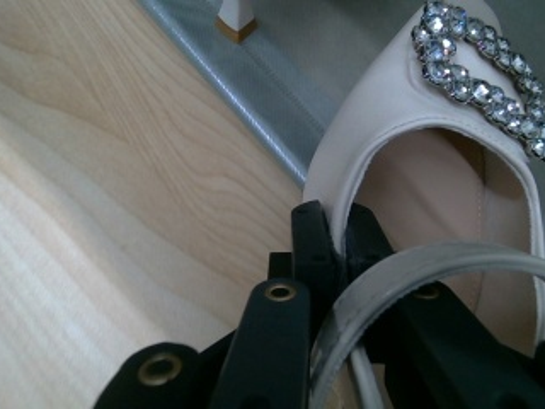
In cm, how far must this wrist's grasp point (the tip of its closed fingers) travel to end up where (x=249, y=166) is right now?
7.3

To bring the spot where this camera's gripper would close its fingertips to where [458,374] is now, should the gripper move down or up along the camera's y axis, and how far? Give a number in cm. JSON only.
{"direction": "down", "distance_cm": 1.7}

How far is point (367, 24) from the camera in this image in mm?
198

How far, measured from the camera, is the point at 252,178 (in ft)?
0.57

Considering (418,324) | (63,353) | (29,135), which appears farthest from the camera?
(29,135)

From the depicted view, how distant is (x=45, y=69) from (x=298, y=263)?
6.70 inches

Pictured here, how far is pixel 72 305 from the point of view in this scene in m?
0.15

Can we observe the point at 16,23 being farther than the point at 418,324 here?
Yes

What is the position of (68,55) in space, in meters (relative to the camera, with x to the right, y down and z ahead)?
(-0.097, -0.071, 0.183)

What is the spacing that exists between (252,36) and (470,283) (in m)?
0.15

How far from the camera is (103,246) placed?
0.16 m

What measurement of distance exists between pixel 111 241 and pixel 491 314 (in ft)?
0.48

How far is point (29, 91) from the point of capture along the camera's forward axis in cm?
17.7

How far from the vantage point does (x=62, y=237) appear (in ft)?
0.53

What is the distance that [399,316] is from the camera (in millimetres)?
65

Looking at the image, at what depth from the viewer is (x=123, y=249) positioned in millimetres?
162

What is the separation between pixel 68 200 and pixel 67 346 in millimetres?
60

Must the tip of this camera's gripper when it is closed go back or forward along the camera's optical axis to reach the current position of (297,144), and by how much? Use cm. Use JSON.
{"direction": "forward", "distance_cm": 6.4}

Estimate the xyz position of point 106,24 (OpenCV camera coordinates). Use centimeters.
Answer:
(-8.2, -8.9, 18.9)

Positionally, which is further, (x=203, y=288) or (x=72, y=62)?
(x=72, y=62)

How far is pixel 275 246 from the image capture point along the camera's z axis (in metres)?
0.17

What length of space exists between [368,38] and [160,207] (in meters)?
0.14

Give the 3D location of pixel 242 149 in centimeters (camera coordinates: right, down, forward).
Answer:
(-1.4, -2.6, 17.7)

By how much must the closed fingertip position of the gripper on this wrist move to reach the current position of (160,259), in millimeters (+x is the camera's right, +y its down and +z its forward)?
(-64, 17, 50)

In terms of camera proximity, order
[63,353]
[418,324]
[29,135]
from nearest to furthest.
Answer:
[418,324]
[63,353]
[29,135]

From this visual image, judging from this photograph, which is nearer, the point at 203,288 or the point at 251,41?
the point at 203,288

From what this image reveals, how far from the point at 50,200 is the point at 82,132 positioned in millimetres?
34
